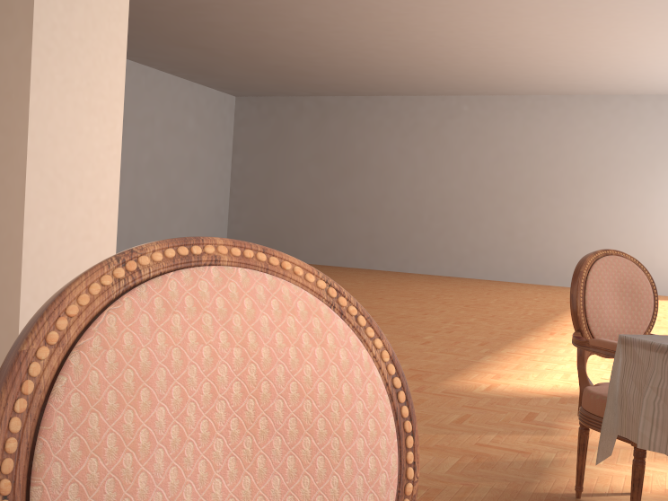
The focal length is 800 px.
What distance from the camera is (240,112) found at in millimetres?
19883

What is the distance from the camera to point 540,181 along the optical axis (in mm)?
17029

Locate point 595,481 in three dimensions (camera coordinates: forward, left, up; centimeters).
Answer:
(318, -105, -92)

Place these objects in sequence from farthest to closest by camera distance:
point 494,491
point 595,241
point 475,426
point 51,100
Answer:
point 595,241, point 475,426, point 51,100, point 494,491

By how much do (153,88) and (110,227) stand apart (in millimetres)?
13427

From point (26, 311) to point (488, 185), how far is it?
1473cm

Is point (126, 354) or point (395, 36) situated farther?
point (395, 36)

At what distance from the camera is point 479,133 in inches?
690

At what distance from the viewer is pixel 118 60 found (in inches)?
161

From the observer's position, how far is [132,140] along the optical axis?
53.5 feet

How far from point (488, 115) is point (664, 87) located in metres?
3.60

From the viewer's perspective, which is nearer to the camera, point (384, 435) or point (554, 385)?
point (384, 435)

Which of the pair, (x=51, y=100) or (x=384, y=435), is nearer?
(x=384, y=435)

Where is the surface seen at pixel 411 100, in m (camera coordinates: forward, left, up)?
(18.13, -1.75, 3.40)

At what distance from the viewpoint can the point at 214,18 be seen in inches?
484

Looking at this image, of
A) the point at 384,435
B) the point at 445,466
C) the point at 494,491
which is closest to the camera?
the point at 384,435

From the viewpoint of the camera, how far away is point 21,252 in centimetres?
357

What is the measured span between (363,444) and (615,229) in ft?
55.0

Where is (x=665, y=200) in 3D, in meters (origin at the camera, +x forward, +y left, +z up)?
(16.07, -6.62, 0.99)

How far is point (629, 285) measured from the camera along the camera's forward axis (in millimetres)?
3043

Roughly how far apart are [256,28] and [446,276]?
733 cm

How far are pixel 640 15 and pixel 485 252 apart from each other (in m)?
7.50

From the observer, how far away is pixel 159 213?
17.3m
